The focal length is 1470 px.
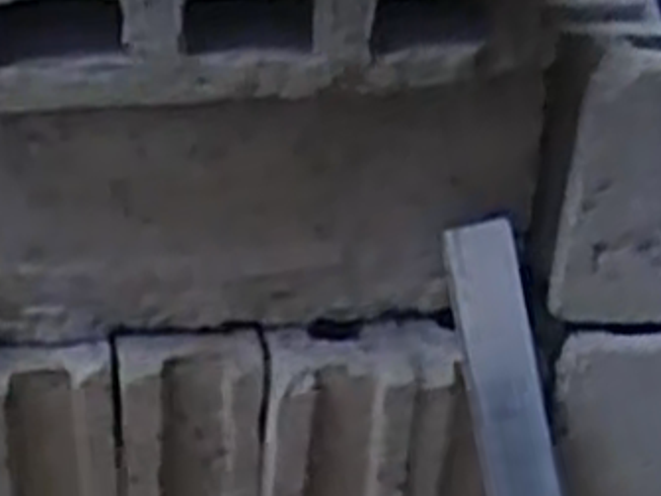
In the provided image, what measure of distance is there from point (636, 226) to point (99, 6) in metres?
0.40

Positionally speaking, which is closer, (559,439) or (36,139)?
(36,139)

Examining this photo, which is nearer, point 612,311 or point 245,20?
point 245,20

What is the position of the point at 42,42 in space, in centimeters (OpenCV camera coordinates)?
(-16.7, -11.9, 86.5)

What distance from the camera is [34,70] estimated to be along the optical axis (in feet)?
2.88

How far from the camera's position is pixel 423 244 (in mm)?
1041

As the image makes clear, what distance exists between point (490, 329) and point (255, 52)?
0.27 meters

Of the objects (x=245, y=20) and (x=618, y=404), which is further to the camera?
(x=618, y=404)

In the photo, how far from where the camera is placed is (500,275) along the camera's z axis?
3.393 ft

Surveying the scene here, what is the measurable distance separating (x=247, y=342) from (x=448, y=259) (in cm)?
15.4

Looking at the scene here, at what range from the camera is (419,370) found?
40.98 inches

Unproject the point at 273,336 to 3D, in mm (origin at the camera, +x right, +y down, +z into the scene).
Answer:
(-41, 63, 1051)

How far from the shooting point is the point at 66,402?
1.05 m

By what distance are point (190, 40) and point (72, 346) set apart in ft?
0.81

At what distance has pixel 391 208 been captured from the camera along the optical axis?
3.328 ft

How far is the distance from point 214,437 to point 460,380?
0.594 feet

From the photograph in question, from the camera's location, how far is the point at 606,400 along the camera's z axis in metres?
1.04

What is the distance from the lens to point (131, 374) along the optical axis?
1000 mm

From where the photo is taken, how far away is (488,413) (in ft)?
3.34

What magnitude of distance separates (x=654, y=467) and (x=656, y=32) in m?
0.32

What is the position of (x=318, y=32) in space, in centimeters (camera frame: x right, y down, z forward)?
(-0.7, -13.2, 90.2)
